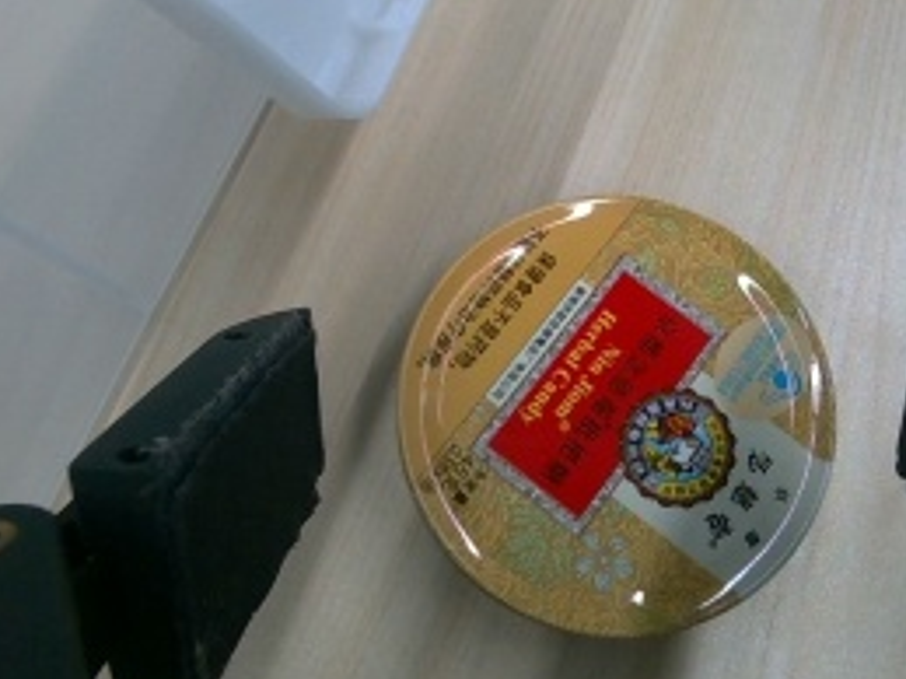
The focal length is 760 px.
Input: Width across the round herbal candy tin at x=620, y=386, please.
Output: 6.9 cm or so.
